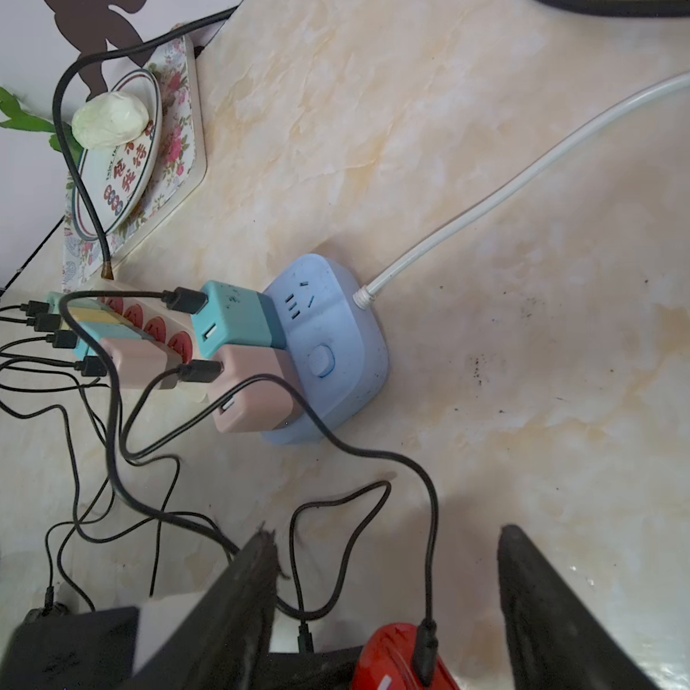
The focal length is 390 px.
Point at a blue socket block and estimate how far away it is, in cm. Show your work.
Location: (237, 317)
Edge pixels: (191, 322), (275, 311)
Span in pixels = √((275 - 191)² + (322 - 311)²) = 85 px
Real span ≈ 4.9 cm
Distance = focal length · real span / span in pixels = 390 · 4.9 / 85 = 22.5 cm
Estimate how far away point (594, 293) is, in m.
0.186
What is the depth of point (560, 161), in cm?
20.5
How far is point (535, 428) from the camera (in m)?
0.191
